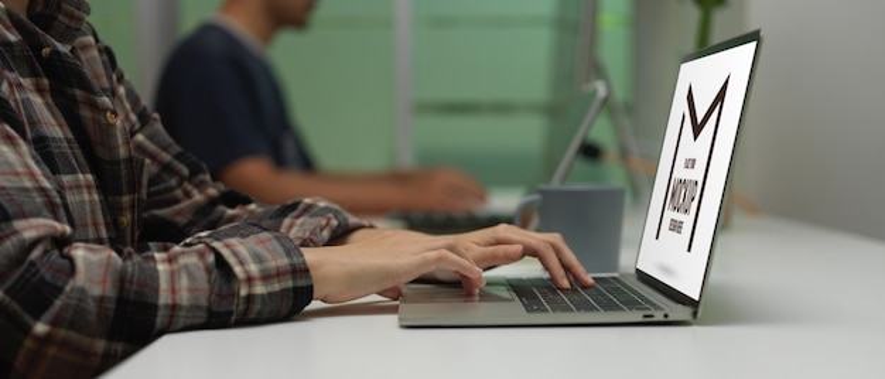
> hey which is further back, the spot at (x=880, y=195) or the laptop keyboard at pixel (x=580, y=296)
spot at (x=880, y=195)
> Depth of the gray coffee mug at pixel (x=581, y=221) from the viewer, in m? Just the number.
1.30
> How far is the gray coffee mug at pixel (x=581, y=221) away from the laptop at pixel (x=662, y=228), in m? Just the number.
0.18
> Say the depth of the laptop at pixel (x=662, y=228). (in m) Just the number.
1.12
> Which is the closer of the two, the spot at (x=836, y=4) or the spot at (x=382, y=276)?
spot at (x=382, y=276)
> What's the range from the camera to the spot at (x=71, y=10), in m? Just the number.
1.22
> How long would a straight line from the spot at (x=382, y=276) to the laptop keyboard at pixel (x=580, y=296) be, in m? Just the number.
0.15
